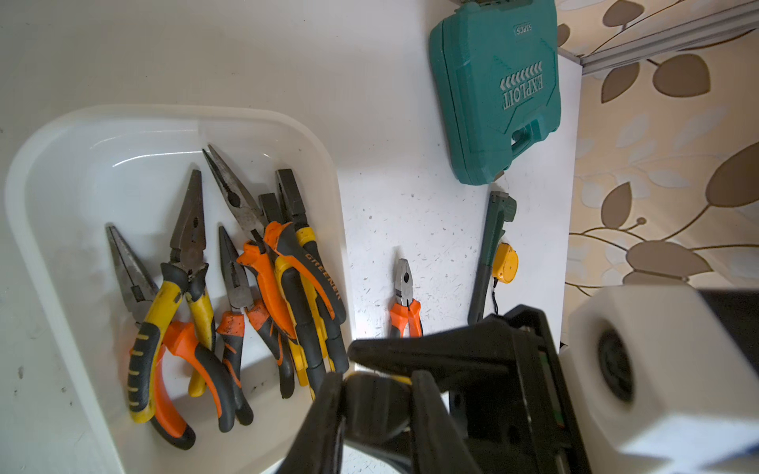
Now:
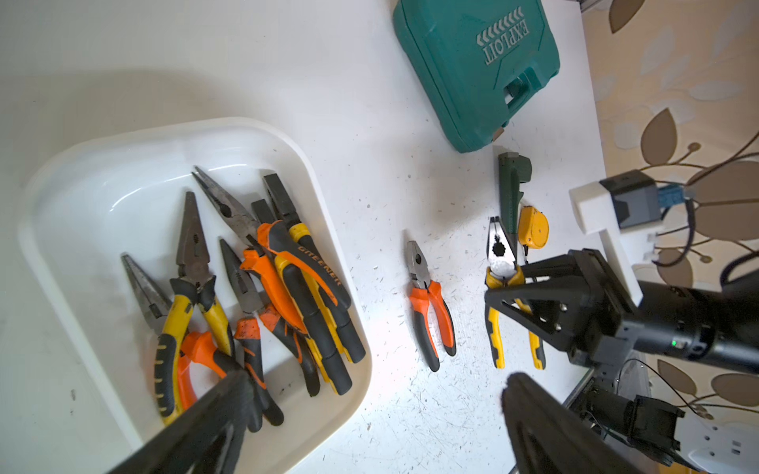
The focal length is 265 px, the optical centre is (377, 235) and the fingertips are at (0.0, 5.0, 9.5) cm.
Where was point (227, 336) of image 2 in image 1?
[210, 330]
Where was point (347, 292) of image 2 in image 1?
[345, 307]
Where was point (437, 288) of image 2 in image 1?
[417, 307]
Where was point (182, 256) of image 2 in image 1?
[179, 240]
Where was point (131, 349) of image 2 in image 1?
[107, 333]
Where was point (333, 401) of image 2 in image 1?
[306, 407]
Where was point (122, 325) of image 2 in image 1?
[99, 305]
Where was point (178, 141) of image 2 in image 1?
[198, 119]
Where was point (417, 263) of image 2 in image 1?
[404, 281]
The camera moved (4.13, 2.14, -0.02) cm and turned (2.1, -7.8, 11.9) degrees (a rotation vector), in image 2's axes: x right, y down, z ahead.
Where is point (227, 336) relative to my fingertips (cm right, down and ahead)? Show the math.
Match in image 1: (210, 330)
Lens distortion: small
With the camera's turn undone = (210, 330) rotated by (-2.1, 7.8, -11.9) degrees = (277, 362)
Parallax in x = 277 - 227 = 50 px
Pixels from centre = 277 - 377 = -100 px
Depth = (focal length × move right - pixels from centre × move ahead) / parallax = (265 × 4.13 - (-100) × (-0.02)) / 50 = (1094.45 - 2) / 50 = 1092.45 / 50 = 21.8 cm
Right of the camera ≈ -12.4 cm
Down from the camera ≈ 7.8 cm
From the fingertips = (right, down, depth) - fingertips = (-12.4, 7.8, 21.8) - (0.0, 5.0, 9.5) = (-12.4, 2.8, 12.3) cm
If I closed now, would that point be between the fingertips? no
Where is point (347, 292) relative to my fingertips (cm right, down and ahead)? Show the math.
Match in image 1: (345, 307)
Lens distortion: small
With the camera's turn undone = (345, 307) rotated by (-2.1, 7.8, -11.9) degrees = (397, 319)
Parallax in x = 397 - 347 = 50 px
Pixels from centre = 397 - 377 = 20 px
Depth = (focal length × move right - pixels from centre × move ahead) / parallax = (265 × 4.13 - 20 × (-0.02)) / 50 = (1094.45 - (-0.4)) / 50 = 1094.85 / 50 = 21.9 cm
Right of the camera ≈ -2.5 cm
Down from the camera ≈ 4.4 cm
From the fingertips = (right, down, depth) - fingertips = (-2.5, 4.4, 21.9) - (0.0, 5.0, 9.5) = (-2.5, -0.6, 12.4) cm
If I closed now, would that point be between the fingertips? no
